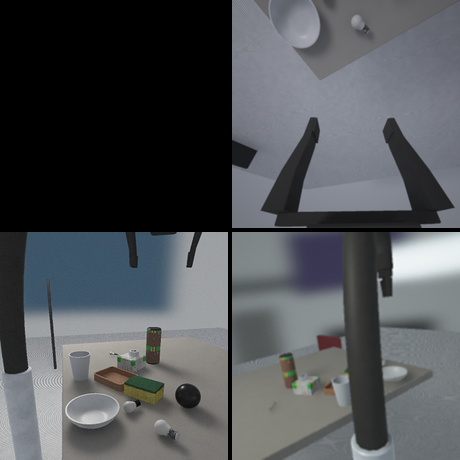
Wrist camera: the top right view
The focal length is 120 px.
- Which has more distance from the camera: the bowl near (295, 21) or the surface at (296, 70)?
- the surface at (296, 70)
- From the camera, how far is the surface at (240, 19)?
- approximately 0.970 metres
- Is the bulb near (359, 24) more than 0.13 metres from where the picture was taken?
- yes
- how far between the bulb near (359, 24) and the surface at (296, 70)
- approximately 1.170 metres
